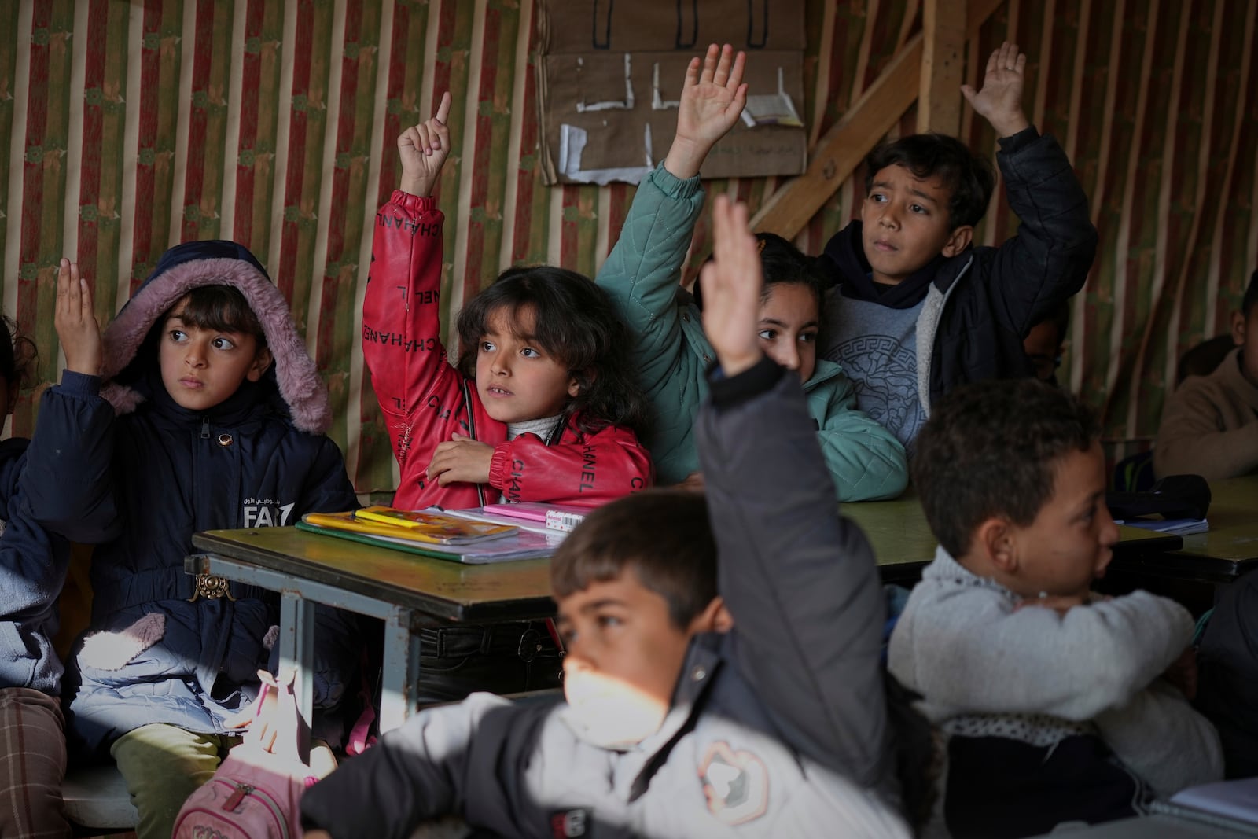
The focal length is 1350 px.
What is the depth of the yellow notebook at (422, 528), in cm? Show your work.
Edge pixels: (316, 512), (499, 537)
Physical size ≈ 33.1 cm
Size in the image = √((499 - 316)² + (537 - 512)²) = 185 px
Depth = focal length × physical size / size in the image = 1350 × 33.1 / 185 = 241.5 cm
